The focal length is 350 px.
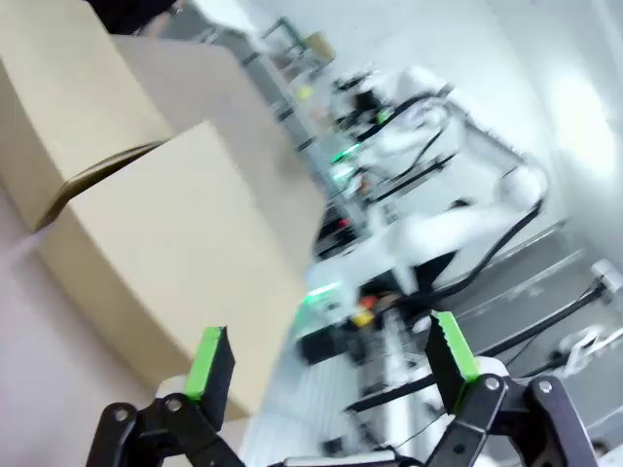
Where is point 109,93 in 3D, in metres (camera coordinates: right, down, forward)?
(-0.211, -0.152, 0.306)

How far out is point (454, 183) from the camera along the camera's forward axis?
304.4cm

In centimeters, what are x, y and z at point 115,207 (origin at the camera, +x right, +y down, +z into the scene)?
(-16.6, -2.6, 26.8)

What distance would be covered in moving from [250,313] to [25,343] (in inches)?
9.27

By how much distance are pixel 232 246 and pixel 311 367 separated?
55.7 cm

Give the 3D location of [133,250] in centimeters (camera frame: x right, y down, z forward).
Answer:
(-14.7, 1.0, 26.8)

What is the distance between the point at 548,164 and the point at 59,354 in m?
3.812

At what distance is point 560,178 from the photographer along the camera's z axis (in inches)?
115.81

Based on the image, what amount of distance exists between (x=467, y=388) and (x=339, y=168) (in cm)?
184.2

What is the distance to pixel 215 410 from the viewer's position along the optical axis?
4.14 inches

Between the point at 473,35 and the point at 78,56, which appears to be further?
the point at 473,35

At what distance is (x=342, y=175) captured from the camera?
73.73 inches

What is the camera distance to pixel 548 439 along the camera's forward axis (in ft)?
0.221

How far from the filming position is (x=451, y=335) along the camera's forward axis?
0.117 meters

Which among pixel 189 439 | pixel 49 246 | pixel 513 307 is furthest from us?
pixel 513 307

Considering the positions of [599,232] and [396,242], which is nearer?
[396,242]

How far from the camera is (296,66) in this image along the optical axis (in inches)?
82.00

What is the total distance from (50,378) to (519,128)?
3.653 metres

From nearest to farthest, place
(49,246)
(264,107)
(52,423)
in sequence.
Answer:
(52,423), (49,246), (264,107)

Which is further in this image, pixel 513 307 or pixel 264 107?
pixel 513 307

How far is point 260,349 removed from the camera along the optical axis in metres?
0.367

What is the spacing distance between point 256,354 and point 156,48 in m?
0.620

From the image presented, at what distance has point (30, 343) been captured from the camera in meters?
0.216
